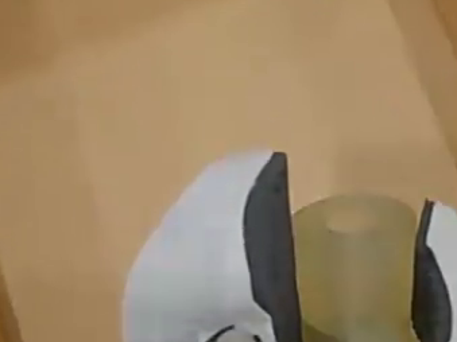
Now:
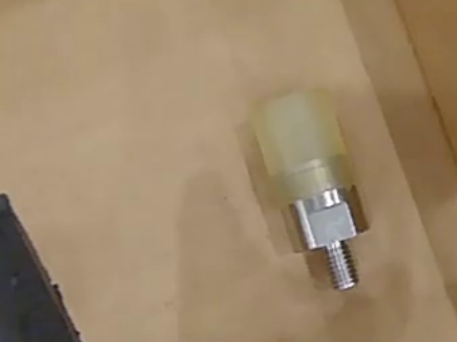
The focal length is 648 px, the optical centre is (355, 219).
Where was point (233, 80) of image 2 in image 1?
[309, 85]
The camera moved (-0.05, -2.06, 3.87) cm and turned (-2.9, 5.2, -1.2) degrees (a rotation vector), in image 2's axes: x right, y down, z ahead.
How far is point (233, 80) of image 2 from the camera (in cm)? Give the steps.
Same point in image 1: (309, 85)
Lens distortion: small
With the camera's turn undone = (309, 85) rotated by (2.9, -5.2, 1.2) degrees = (252, 47)
Parallax in y = 47 − 80 = -33 px
Pixels from centre = 47 − 219 = -172 px
Depth = (focal length × move down − pixels from centre × move ahead) ÷ parallax = (648 × (-2.06) − (-172) × 3.87) ÷ (-33) = (-1334.88 − (-665.64)) ÷ (-33) = -669.24 ÷ (-33) = 20.3 cm
